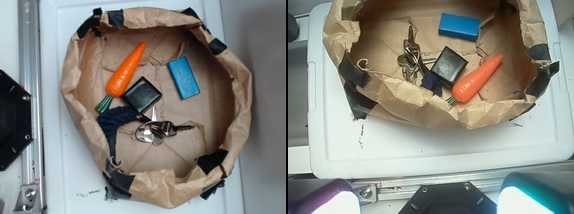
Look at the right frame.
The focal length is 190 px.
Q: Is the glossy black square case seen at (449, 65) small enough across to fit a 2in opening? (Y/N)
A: Y
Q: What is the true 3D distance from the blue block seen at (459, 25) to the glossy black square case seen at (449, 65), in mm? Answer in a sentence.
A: Going straight from the blue block seen at (459, 25) to the glossy black square case seen at (449, 65) covers 70mm.
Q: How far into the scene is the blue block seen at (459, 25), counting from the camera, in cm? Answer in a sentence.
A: In camera coordinates, the blue block seen at (459, 25) has a depth of 29.2cm.
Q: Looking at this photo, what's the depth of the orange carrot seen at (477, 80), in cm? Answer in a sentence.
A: From the lens, the orange carrot seen at (477, 80) is about 27.7cm away.
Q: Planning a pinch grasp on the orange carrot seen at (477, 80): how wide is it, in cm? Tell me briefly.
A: Width-wise, the orange carrot seen at (477, 80) comes in at 2.6cm.
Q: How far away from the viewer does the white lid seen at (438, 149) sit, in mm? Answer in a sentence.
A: From where the picture was taken, the white lid seen at (438, 149) is about 299mm away.
